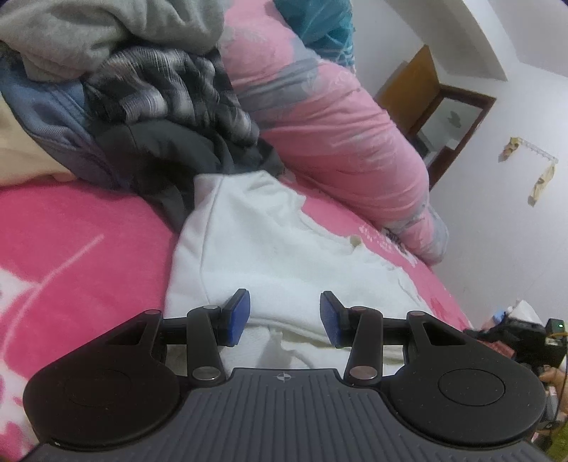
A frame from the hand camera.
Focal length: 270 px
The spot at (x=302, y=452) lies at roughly 1.5 in from the camera.
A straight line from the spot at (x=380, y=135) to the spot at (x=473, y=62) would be 103.7 in long.
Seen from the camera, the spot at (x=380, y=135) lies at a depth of 21.2 in.
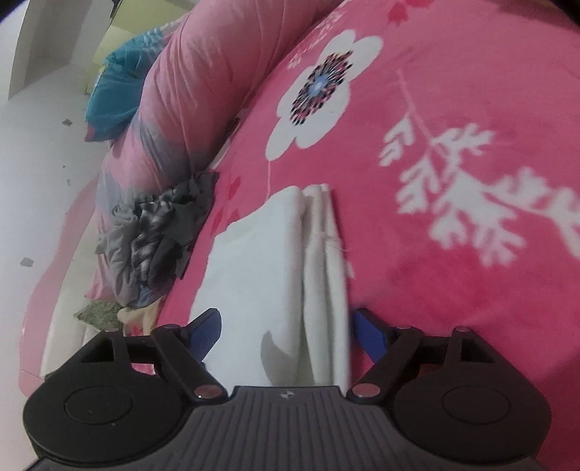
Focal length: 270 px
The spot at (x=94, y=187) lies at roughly 53.1 in from the camera.
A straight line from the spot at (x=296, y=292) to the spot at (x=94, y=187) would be 69.1 in long.
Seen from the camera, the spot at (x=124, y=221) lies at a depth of 24.8 in.
